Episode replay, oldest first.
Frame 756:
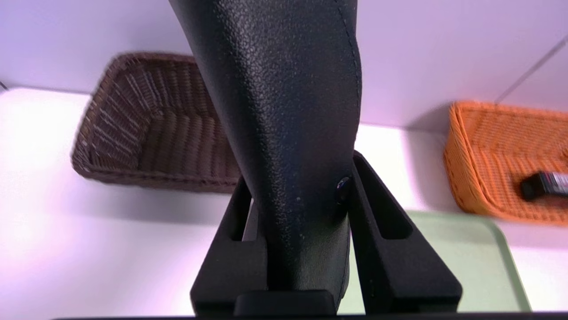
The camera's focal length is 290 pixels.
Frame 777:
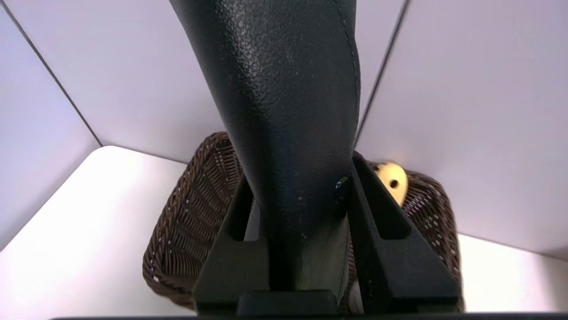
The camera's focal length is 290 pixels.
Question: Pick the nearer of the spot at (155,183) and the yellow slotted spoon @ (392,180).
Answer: The yellow slotted spoon @ (392,180) sits closer.

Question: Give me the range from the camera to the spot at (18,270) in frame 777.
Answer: About 348 mm.

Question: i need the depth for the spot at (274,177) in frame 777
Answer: 71 mm or so.

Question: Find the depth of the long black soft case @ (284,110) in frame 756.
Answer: Estimated at 64 mm.

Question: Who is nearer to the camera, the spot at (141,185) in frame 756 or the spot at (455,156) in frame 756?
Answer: The spot at (141,185) in frame 756 is nearer the lens.

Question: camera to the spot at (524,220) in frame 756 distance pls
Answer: 366 mm from the camera.

